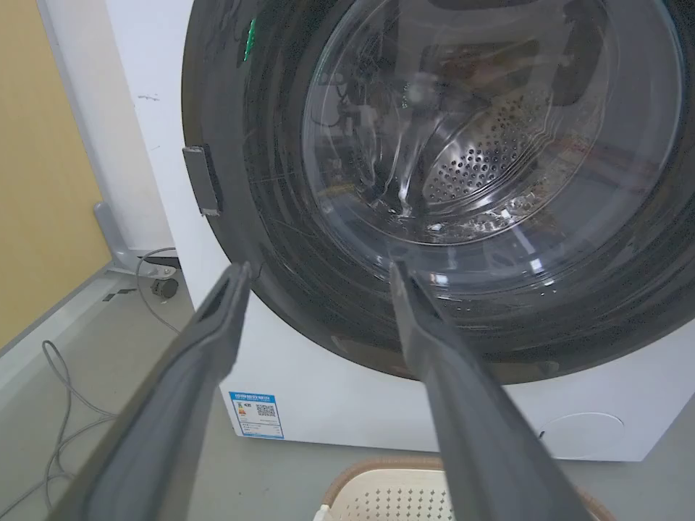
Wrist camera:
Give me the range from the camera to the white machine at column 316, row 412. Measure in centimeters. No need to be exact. 51
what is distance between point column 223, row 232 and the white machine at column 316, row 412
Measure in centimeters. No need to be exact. 31
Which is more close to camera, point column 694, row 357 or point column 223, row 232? point column 223, row 232
